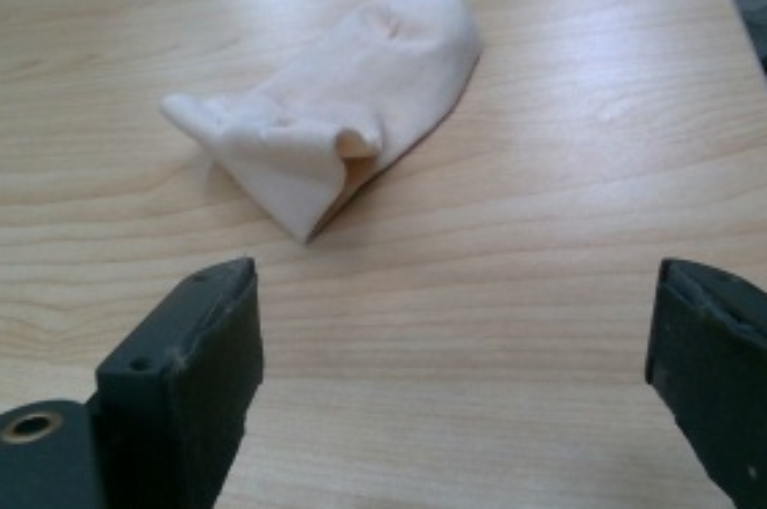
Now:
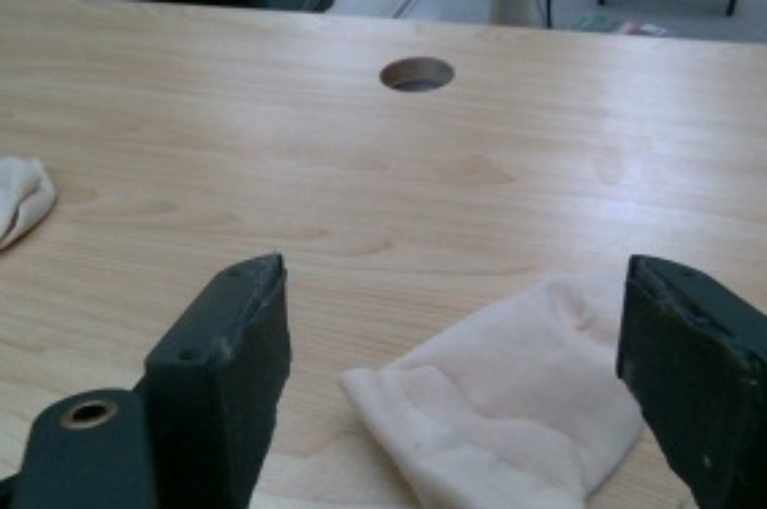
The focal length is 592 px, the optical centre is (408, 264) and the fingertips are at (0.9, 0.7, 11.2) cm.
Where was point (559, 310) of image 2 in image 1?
[371, 23]
